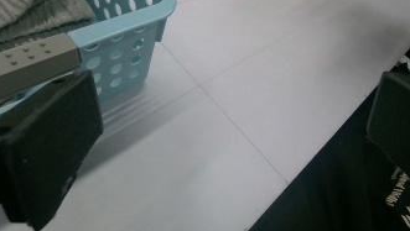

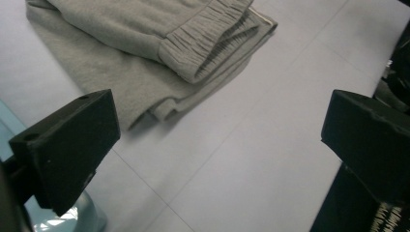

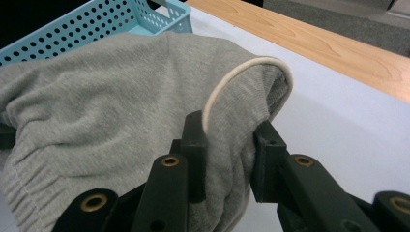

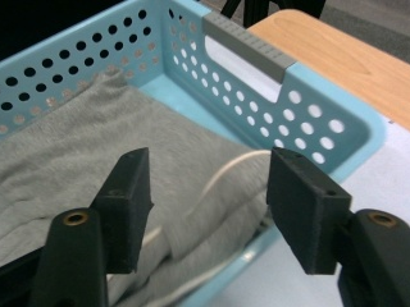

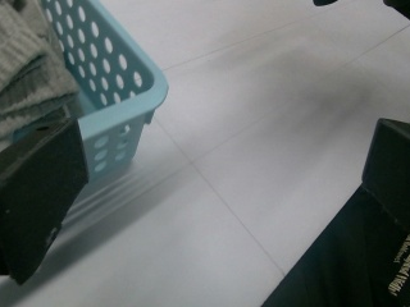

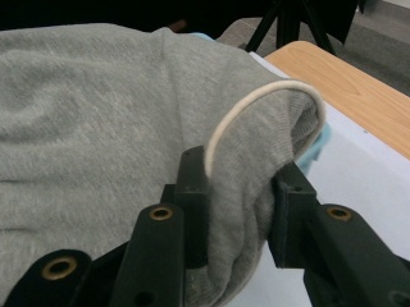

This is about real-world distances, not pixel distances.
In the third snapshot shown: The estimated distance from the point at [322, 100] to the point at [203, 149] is 24.3 centimetres.
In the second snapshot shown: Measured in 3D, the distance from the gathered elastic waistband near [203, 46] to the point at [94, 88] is 11.2 centimetres.
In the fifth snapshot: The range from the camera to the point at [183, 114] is 24.4 centimetres.
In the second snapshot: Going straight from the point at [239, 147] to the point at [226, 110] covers 4.2 centimetres.
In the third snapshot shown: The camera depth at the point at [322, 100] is 26.5 centimetres.
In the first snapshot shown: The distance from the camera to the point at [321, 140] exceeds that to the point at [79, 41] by 11.4 centimetres.
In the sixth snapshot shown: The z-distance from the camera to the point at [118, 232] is 12.8 centimetres.
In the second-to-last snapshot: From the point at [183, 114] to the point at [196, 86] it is 3.9 centimetres.
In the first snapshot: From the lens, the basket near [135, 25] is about 13.4 centimetres away.
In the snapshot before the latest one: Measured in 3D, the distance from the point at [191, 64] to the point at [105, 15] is 13.1 centimetres.
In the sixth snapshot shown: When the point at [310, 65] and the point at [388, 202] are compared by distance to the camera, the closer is the point at [388, 202].
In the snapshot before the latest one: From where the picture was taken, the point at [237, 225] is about 20.6 centimetres away.
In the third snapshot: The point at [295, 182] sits 6.3 centimetres from the camera.
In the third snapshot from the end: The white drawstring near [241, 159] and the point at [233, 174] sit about 1.1 centimetres from each other.
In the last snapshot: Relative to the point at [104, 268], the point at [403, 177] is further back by 20.6 centimetres.
